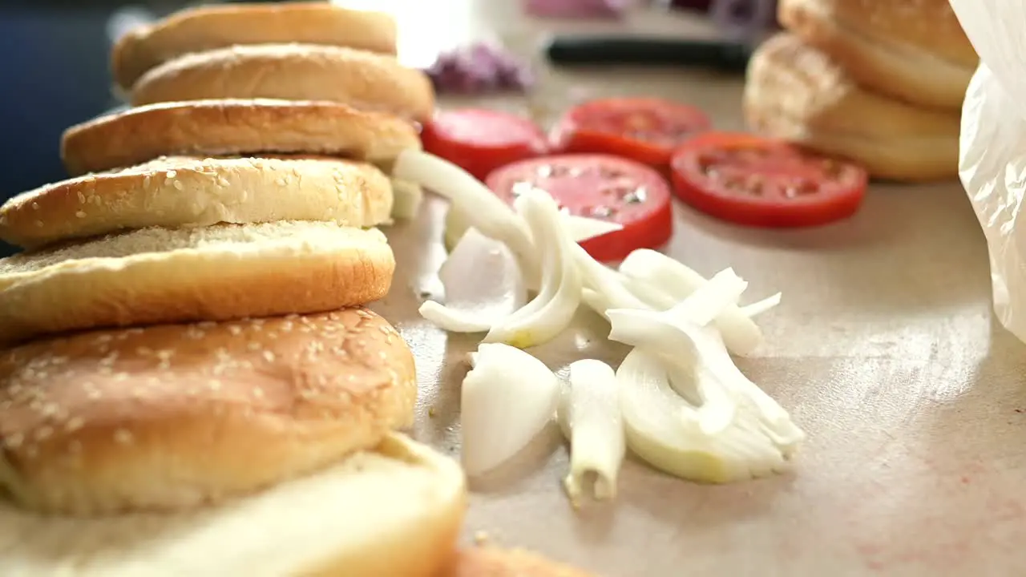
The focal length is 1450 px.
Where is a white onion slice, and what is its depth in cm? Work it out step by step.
Position in the image: (712, 365)
Edges: (622, 309), (802, 438)
Apparent size = √((802 − 622)² + (438 − 309)²) = 221 px
Physical size ≈ 6.3 cm
Depth = focal length × physical size ÷ apparent size = 1450 × 6.3 ÷ 221 = 41.3 cm
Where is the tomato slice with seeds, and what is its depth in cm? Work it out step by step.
Position in the image: (765, 182)
Edges: (670, 167), (863, 196)
Apparent size = √((863 − 670)² + (196 − 167)²) = 195 px
Physical size ≈ 7.2 cm
Depth = focal length × physical size ÷ apparent size = 1450 × 7.2 ÷ 195 = 53.5 cm
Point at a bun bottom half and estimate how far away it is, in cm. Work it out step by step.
Position in the image: (846, 115)
Edges: (749, 72), (956, 164)
Apparent size = √((956 − 749)² + (164 − 72)²) = 227 px
Physical size ≈ 8.7 cm
Depth = focal length × physical size ÷ apparent size = 1450 × 8.7 ÷ 227 = 55.6 cm
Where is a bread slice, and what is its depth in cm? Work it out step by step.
Position in the image: (233, 132)
Edges: (61, 142), (414, 130)
Apparent size = √((414 − 61)² + (142 − 130)²) = 353 px
Physical size ≈ 11.0 cm
Depth = focal length × physical size ÷ apparent size = 1450 × 11.0 ÷ 353 = 45.2 cm
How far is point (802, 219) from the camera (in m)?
0.519
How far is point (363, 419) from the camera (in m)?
0.369
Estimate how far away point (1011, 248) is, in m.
0.439
